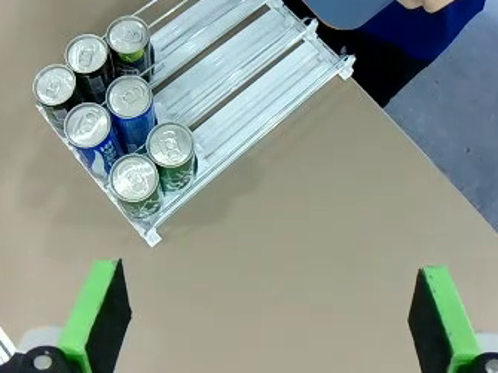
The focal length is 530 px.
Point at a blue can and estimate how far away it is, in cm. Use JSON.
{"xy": [128, 95], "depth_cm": 57.2}
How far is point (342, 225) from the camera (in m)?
0.695
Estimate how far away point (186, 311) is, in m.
0.635
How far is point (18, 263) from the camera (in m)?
0.628
